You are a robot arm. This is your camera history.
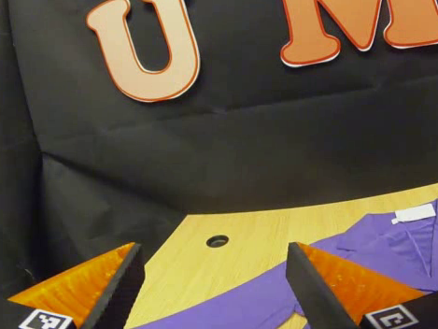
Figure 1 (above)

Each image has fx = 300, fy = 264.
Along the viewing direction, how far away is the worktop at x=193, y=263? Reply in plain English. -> Approximately 65 cm.
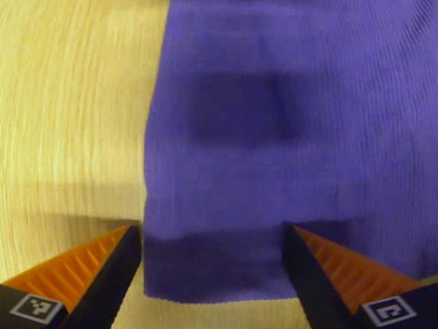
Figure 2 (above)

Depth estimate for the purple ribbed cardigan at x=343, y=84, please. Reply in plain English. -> It's about 15 cm away.
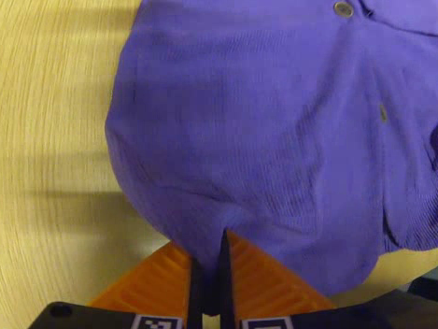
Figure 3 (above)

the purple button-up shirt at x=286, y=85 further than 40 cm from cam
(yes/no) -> No.
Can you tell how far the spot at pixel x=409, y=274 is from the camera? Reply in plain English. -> Estimated at 28 cm.
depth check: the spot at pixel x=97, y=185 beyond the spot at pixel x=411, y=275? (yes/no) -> No.
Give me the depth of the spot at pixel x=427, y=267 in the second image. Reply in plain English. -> Around 14 cm.
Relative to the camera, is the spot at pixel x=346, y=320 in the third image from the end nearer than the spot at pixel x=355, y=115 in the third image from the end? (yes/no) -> Yes.
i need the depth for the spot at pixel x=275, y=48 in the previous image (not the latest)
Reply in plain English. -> 15 cm or so.
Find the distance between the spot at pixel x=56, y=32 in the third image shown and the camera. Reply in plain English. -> 20 cm, roughly.
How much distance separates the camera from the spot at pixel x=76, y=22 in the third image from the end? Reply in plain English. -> I'd say 66 cm.
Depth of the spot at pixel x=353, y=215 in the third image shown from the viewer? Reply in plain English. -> I'd say 23 cm.
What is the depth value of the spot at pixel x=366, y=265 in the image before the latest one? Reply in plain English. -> Somewhere near 11 cm.
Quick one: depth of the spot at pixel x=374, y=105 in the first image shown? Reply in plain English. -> About 57 cm.
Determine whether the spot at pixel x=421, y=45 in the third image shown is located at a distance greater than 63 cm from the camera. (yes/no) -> No.
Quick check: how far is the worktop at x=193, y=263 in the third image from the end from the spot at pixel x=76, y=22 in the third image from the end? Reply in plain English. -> 77 cm or so.
